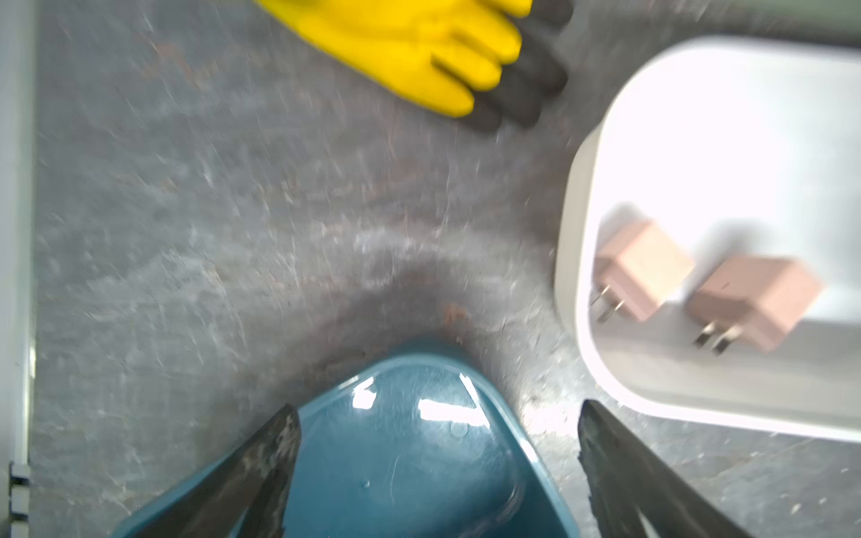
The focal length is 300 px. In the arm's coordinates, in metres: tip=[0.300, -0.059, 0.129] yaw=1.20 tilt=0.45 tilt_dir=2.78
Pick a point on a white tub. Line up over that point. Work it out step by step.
White tub: at (722, 148)
Spot straight below the gripper: (434, 336)
Error right in the image ≈ 0.189 m
Error up in the image ≈ 0.119 m
Image right, in the arm's axes = (cos(yaw), sin(yaw)) = (cos(1.20), sin(1.20)) = (0.362, 0.932)
Image up, in the arm's axes = (-sin(yaw), cos(yaw)) = (-0.932, 0.362)
Move = error right × image right + error up × image up = 0.189 × (0.362, 0.932) + 0.119 × (-0.932, 0.362) = (-0.042, 0.219) m
Target = tip + move = (0.300, -0.059) + (-0.042, 0.219) = (0.258, 0.160) m
Length of the move = √((-0.042)² + 0.219²) = 0.223 m
Lined up already (within 0.02 m)? 0.223 ≥ 0.02, so no
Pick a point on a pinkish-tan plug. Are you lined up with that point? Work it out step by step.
Pinkish-tan plug: at (644, 266)
Spot straight below the gripper: (434, 336)
Error right in the image ≈ 0.124 m
Error up in the image ≈ 0.047 m
Image right, in the arm's axes = (cos(yaw), sin(yaw)) = (cos(1.20), sin(1.20)) = (0.362, 0.932)
Image up, in the arm's axes = (-sin(yaw), cos(yaw)) = (-0.932, 0.362)
Move = error right × image right + error up × image up = 0.124 × (0.362, 0.932) + 0.047 × (-0.932, 0.362) = (0.001, 0.133) m
Target = tip + move = (0.300, -0.059) + (0.001, 0.133) = (0.301, 0.074) m
Length of the move = √(0.001² + 0.133²) = 0.133 m
Lined up (within 0.02 m)? 0.133 ≥ 0.02, so no
